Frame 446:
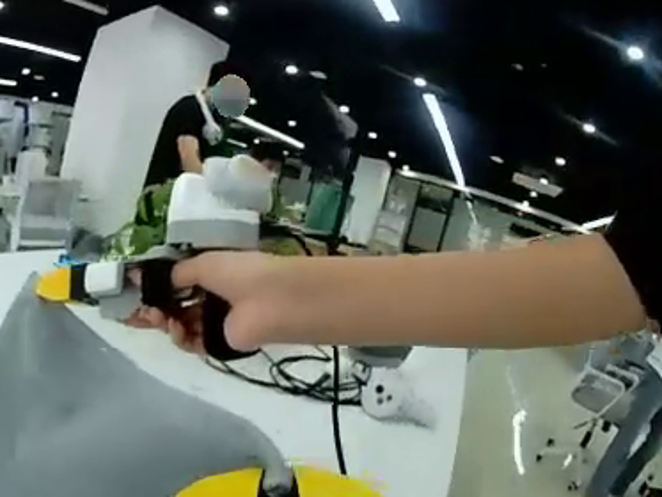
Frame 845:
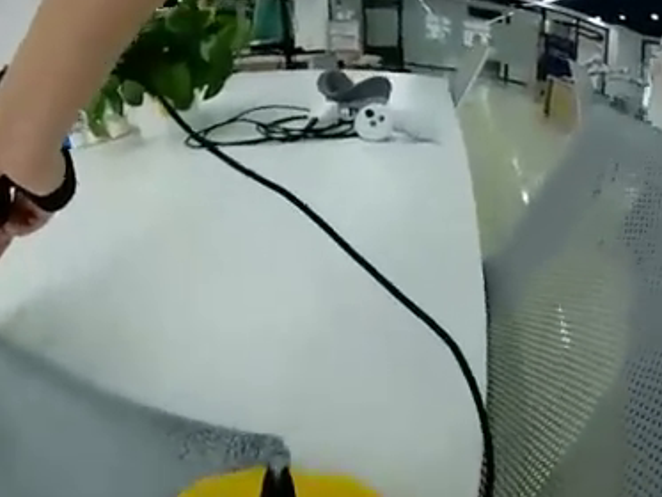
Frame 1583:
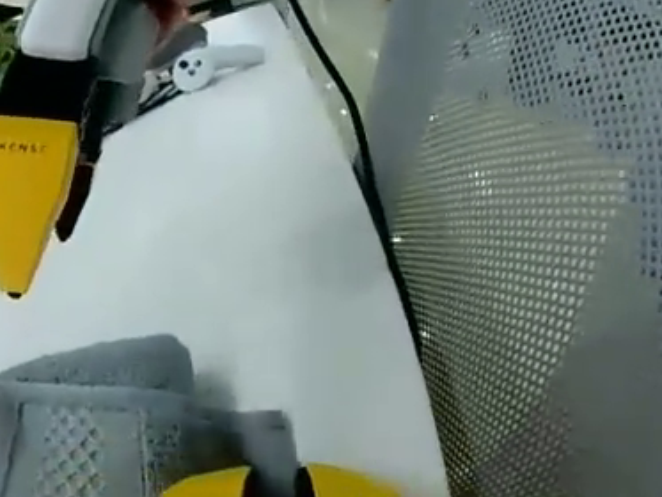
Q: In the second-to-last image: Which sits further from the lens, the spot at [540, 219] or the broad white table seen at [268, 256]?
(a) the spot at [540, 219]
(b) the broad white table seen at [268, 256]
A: b
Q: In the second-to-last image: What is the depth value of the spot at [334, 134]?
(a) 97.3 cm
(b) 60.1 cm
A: b
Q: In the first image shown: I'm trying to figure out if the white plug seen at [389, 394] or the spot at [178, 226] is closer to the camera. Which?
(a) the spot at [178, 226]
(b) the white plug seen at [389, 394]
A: a
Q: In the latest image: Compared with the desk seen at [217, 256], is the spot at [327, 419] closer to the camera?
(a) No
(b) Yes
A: b
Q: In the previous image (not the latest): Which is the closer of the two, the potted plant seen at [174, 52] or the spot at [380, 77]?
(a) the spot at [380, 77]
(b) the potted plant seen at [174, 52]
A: b
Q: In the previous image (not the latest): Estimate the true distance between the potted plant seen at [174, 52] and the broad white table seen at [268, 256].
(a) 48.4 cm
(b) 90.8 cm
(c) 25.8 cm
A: a
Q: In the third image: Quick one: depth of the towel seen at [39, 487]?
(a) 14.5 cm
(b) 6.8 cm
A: b
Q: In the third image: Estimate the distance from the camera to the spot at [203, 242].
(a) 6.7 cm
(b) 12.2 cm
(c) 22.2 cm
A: c
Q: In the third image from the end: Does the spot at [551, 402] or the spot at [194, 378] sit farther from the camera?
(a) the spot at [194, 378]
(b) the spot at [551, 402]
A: b
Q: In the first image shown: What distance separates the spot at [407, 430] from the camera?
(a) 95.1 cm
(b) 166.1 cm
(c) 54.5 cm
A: c
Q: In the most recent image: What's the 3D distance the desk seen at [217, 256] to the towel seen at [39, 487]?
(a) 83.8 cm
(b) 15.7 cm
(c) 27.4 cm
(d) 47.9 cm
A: b
